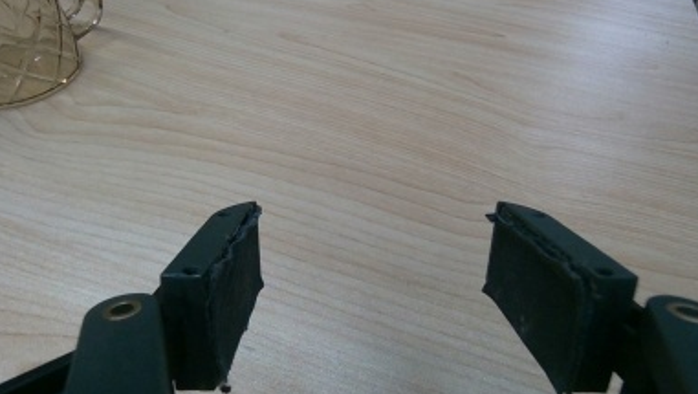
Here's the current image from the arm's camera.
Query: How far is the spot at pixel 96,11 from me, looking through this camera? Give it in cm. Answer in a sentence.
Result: The distance between the lens and the spot at pixel 96,11 is 24.5 cm.
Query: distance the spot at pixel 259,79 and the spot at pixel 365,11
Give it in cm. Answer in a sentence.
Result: Between the spot at pixel 259,79 and the spot at pixel 365,11, the distance is 10.6 cm.
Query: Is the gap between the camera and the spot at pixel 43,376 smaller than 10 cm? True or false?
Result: True.
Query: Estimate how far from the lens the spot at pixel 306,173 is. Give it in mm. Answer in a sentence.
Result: Seen from the camera, the spot at pixel 306,173 lies at a depth of 190 mm.
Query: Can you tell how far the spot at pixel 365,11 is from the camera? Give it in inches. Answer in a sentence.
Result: The z-distance from the camera to the spot at pixel 365,11 is 11.3 in.
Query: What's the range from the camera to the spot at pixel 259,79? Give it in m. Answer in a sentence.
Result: From the lens, the spot at pixel 259,79 is about 0.233 m away.
